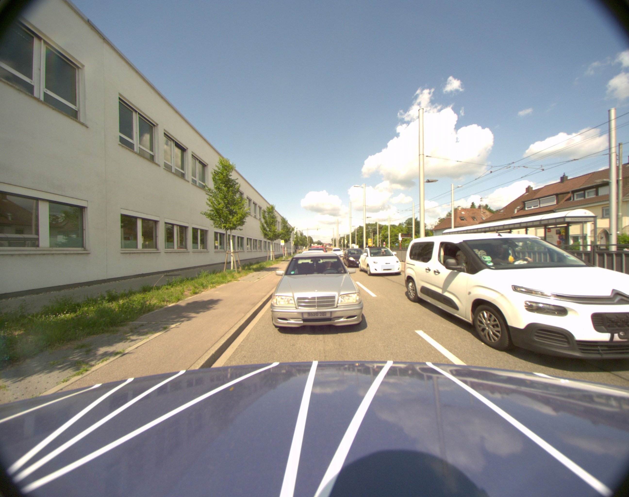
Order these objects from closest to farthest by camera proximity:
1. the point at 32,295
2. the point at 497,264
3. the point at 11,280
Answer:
the point at 497,264 → the point at 11,280 → the point at 32,295

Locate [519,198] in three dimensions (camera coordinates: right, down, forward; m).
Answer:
(35.36, -9.15, 38.36)

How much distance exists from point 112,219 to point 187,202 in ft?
18.8

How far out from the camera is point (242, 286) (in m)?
9.16

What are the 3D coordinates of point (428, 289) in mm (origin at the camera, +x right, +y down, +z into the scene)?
(2493, 852, 4890)

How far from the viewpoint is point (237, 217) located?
11.9 m

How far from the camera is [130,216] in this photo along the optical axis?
33.2 feet

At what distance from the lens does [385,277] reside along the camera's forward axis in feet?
38.5

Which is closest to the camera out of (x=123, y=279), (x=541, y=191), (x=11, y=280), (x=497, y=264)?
(x=497, y=264)

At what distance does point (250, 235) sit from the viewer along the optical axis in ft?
92.7

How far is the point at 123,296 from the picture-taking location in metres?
7.00

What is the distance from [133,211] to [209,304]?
752cm

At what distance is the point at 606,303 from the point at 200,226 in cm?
1811

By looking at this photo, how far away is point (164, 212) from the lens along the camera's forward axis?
12.4m

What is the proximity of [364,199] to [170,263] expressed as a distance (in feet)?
67.6

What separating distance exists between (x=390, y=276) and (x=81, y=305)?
11852mm

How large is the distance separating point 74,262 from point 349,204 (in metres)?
32.9

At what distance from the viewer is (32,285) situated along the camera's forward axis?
21.6ft

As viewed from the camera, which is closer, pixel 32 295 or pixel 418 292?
pixel 418 292

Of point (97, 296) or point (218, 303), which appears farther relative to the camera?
point (97, 296)

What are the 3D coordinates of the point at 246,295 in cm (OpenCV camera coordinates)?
(-236, 151, 751)

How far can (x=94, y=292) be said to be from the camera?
25.6 feet

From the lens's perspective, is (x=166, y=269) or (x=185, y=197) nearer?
(x=166, y=269)
